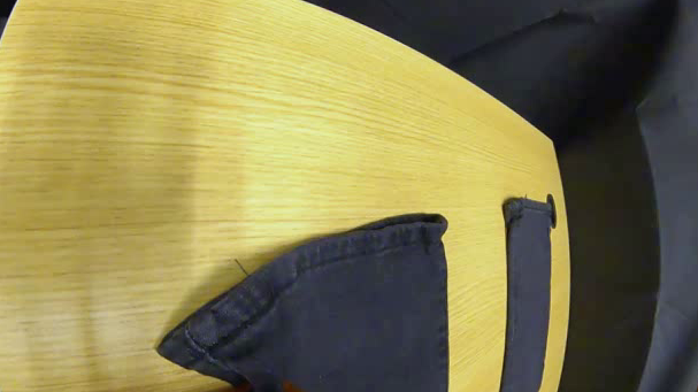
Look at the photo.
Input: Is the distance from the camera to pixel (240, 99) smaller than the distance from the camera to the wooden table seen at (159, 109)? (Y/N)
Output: N
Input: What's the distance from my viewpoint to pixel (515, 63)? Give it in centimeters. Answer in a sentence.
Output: The depth of pixel (515, 63) is 61.3 cm.
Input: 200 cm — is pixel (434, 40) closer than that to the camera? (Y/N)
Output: Y
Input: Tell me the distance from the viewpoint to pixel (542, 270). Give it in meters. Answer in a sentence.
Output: Pixel (542, 270) lies at roughly 0.426 m from the camera.
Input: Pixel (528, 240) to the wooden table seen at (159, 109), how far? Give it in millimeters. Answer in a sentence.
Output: The estimated distance from the wooden table seen at (159, 109) to pixel (528, 240) is 400 mm.
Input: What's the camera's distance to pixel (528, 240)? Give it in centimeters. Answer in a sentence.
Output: The camera sees pixel (528, 240) at a depth of 39.4 cm.
